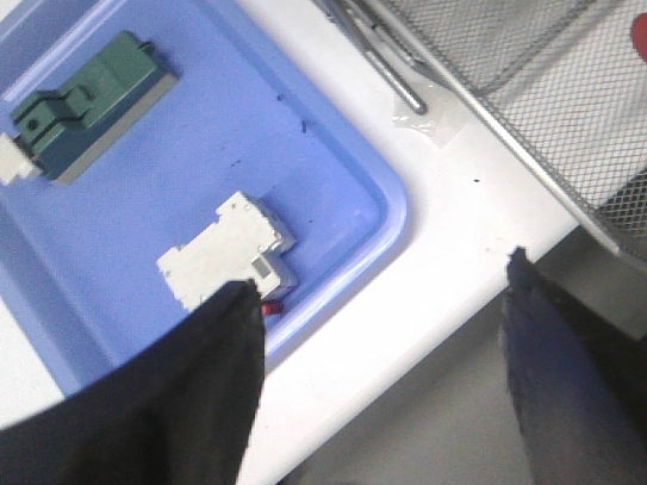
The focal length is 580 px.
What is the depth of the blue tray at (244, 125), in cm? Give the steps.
Physical size ~ 26.0 cm
Edges: (12, 311), (284, 54)
Size in pixels = sqrt((284 - 12)**2 + (311 - 54)**2) = 374 px
Distance = focal length * physical size / size in pixels = 580 * 26.0 / 374 = 40.3 cm
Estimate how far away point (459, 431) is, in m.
1.01
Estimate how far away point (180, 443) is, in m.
0.08
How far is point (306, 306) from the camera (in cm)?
37.1
